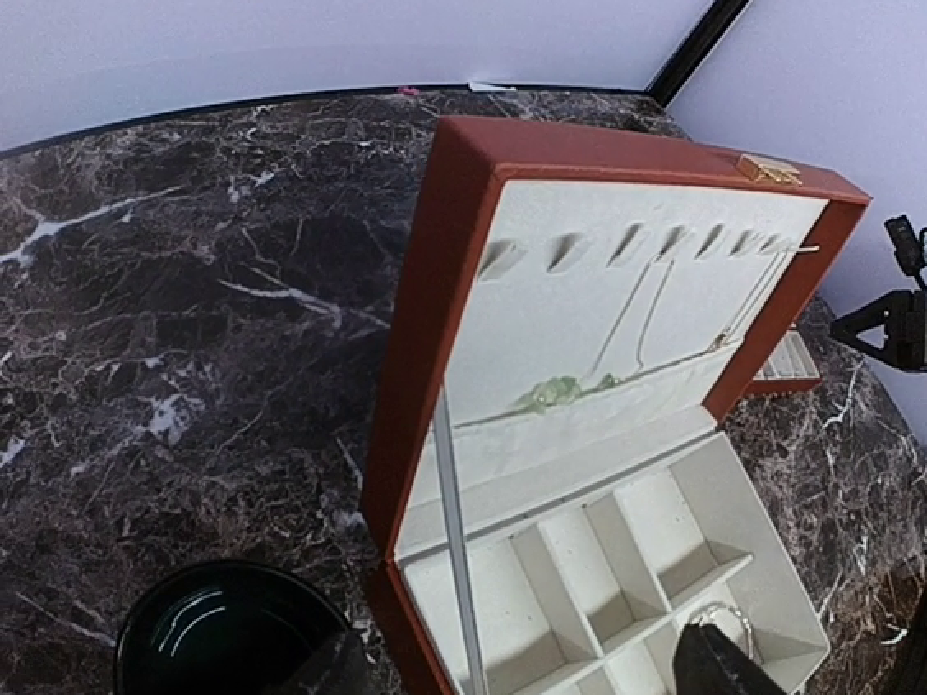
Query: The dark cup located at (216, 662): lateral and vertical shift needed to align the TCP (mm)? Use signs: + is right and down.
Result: [-135, +119]
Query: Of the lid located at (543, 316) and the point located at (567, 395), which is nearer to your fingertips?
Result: lid
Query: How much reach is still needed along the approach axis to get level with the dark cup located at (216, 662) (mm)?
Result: 68
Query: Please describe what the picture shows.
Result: The picture shows an open reddish-brown jewellery box with a pale, compartmented interior and necklaces hanging in its lid, standing on a dark marbled surface beside a dark round container.
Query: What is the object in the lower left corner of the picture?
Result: It is a dark, glossy round container that resembles a bowl or cup.
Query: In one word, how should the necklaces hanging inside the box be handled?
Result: Gently
